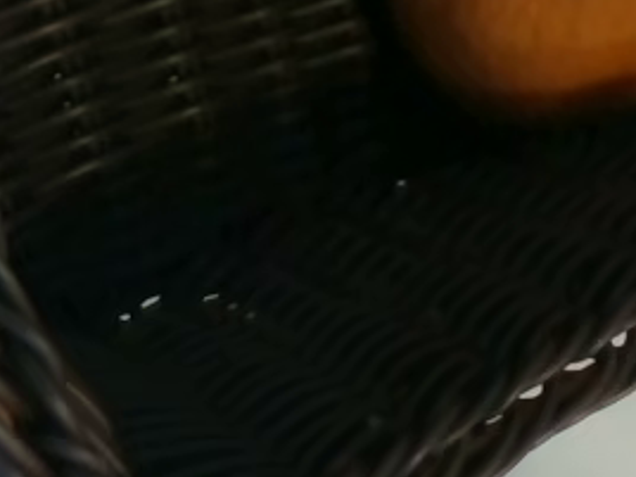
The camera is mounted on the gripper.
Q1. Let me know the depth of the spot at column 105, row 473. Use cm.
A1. 13.6 centimetres

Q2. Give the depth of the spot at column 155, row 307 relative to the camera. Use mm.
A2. 185 millimetres

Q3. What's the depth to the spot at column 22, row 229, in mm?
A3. 173 millimetres

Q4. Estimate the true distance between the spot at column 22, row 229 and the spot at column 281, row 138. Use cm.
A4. 4.3 centimetres

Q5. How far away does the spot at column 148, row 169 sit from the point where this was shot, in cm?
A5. 18.2 centimetres

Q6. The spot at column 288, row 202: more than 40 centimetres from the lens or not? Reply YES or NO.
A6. NO

